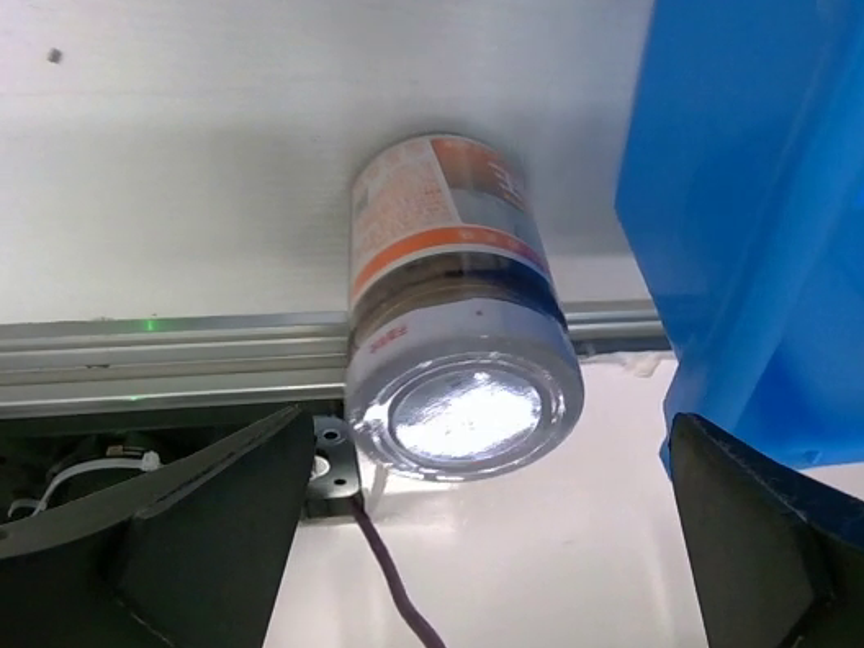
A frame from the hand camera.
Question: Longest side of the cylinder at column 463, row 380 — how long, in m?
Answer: 0.105 meters

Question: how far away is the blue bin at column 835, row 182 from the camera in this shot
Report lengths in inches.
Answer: 4.1 inches

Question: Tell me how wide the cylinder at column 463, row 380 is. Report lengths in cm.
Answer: 5.5 centimeters

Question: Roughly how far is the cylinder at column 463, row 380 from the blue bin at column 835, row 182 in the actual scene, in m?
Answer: 0.087 meters

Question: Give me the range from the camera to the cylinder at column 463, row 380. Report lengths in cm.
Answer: 15.1 centimeters

